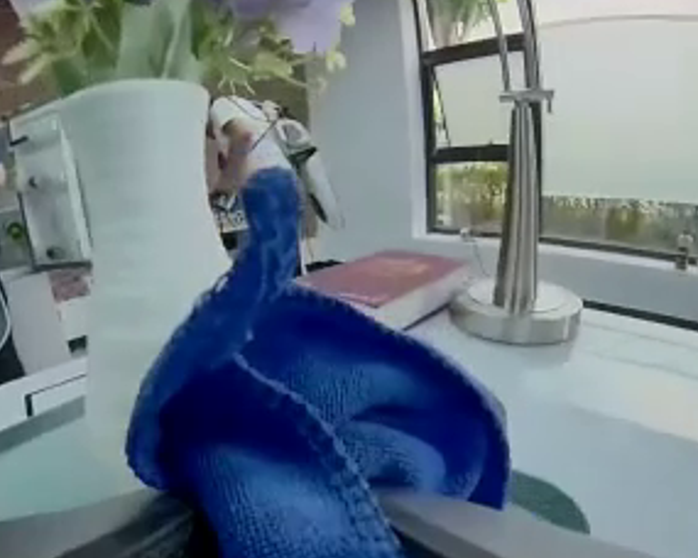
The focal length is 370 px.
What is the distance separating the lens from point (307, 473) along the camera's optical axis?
0.253ft

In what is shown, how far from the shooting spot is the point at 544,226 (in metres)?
2.620

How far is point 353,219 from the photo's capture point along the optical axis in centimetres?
344.9

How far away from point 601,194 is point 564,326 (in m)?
2.547

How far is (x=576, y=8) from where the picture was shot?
81.61 inches

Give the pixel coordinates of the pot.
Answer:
[143, 275]

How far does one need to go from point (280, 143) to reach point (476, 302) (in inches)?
63.28

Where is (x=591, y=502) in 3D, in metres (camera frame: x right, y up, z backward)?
(0.139, -0.120, -0.170)

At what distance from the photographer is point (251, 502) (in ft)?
0.239

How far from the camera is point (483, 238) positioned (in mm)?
2796

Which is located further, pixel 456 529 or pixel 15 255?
pixel 15 255

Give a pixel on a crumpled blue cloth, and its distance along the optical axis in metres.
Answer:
(304, 434), 0.080 metres

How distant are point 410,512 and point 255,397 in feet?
0.155

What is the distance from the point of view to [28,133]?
1.297m

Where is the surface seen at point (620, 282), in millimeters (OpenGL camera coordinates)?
(1726, 1, -2132)

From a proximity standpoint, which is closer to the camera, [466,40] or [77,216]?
[77,216]

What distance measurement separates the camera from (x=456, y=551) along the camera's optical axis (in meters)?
0.065

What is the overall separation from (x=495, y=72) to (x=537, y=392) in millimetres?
2982
